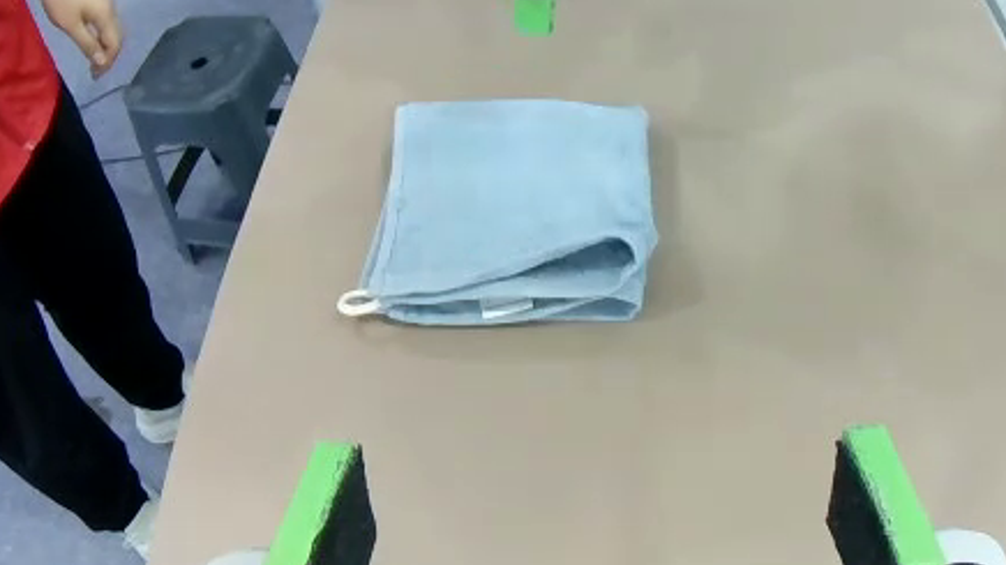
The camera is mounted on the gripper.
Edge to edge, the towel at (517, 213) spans 18.1 cm.
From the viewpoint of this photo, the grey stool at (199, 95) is 133.1 cm away.
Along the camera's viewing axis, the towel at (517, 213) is 55.1 cm out.
